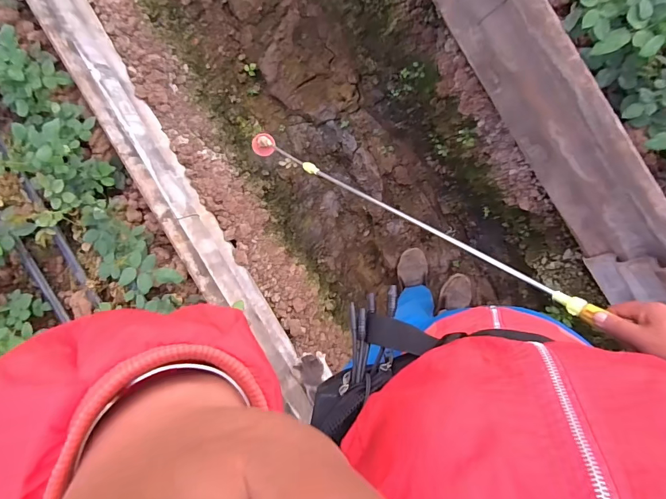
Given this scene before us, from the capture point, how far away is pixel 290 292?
119.2cm

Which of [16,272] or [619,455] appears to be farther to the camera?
[16,272]

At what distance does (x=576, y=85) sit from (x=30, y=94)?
1.05 m

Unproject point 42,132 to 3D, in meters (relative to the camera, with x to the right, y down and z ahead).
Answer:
(-0.531, -0.215, 0.736)

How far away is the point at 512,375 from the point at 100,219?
0.76 metres

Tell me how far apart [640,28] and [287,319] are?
0.98m

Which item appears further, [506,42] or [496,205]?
[496,205]

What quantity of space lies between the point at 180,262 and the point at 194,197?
0.974 ft

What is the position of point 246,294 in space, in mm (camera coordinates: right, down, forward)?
(-231, 120, 1070)

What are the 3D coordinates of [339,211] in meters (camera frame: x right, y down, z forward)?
(0.022, -0.127, 1.360)

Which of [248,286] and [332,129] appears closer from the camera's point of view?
[248,286]

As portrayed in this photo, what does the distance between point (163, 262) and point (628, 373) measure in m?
0.87

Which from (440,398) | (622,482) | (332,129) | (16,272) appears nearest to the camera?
(622,482)

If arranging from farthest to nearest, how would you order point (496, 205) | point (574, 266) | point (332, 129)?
point (332, 129) > point (496, 205) > point (574, 266)

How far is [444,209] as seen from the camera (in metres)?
1.26

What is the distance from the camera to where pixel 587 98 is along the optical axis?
731 millimetres

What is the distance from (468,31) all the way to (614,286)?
70.8cm

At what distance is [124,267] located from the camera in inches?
30.81

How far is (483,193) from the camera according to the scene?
47.47 inches

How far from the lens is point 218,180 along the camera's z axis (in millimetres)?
1164

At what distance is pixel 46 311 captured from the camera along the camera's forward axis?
0.94m

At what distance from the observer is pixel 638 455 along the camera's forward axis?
0.20 m

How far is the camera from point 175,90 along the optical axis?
3.933 ft
